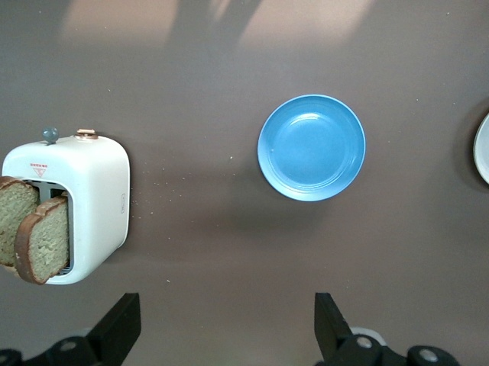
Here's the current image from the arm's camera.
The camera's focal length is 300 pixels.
[INFO] the white toaster range from camera: 443 millimeters
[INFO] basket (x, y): Not found
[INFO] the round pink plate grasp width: No round pink plate in view
